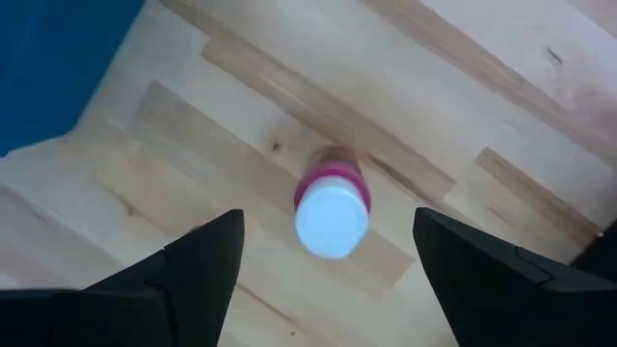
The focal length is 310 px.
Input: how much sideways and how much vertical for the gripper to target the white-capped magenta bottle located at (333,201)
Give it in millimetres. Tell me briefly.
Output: Approximately 1 mm to the left and 6 mm up.
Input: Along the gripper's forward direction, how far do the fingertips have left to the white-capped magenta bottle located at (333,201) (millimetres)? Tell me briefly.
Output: Roughly 5 mm.
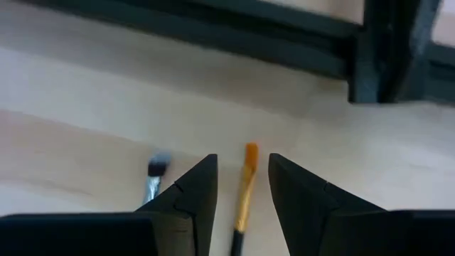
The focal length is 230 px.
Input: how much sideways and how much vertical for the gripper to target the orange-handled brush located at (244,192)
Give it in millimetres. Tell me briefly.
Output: Approximately 1 mm to the left and 19 mm down.
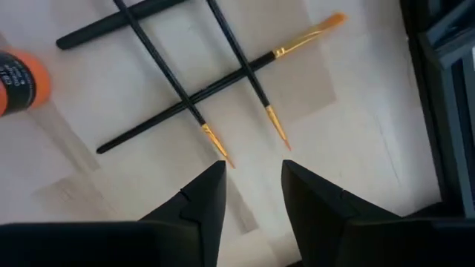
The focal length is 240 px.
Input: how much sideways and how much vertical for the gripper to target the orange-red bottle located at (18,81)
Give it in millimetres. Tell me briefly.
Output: Approximately 121 mm to the left and 37 mm up.
